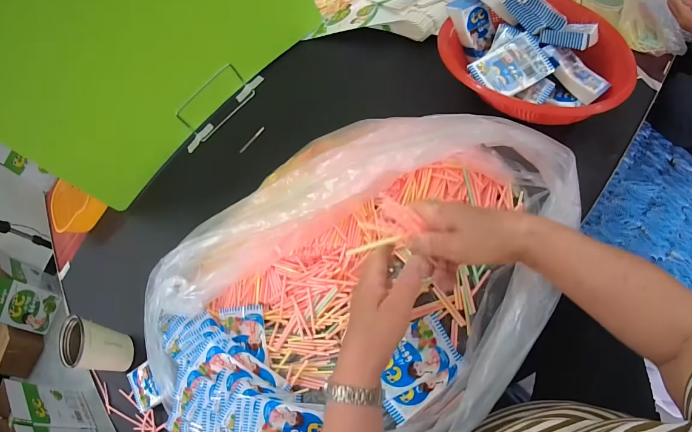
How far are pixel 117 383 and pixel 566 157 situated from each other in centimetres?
76.3

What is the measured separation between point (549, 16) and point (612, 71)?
12.4cm

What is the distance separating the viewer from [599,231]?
1.767 ft

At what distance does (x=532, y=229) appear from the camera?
283 millimetres

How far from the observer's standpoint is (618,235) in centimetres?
53.2

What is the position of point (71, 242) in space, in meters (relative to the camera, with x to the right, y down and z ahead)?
(-0.700, 0.041, 0.752)

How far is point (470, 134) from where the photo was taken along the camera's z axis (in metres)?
0.36

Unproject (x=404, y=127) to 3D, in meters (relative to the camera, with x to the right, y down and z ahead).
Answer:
(0.061, -0.096, 0.388)

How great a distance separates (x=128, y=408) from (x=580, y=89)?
0.87 meters

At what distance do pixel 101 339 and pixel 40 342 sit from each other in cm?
186.0

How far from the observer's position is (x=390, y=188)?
0.50 m

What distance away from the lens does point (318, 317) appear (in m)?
0.46

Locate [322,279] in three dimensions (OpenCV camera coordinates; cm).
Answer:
(-3.0, 8.1, 46.7)

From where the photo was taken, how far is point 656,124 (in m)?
0.56

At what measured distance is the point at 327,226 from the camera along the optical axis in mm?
481

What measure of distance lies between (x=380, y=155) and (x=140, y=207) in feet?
1.85

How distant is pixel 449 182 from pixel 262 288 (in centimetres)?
28.8

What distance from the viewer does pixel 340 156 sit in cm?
41.7
